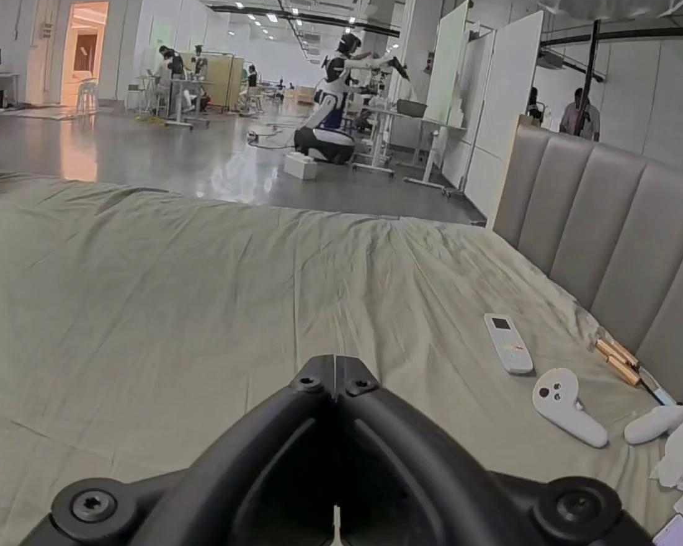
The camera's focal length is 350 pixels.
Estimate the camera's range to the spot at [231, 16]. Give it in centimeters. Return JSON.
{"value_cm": 551}
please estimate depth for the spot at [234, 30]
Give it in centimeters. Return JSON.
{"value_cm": 563}
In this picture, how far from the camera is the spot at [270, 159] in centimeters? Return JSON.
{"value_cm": 371}
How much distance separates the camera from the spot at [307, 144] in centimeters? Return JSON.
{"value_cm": 373}
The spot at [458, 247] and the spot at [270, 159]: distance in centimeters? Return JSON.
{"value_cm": 325}
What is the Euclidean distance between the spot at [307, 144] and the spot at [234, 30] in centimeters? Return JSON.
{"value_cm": 421}
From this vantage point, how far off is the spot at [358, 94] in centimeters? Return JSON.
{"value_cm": 397}
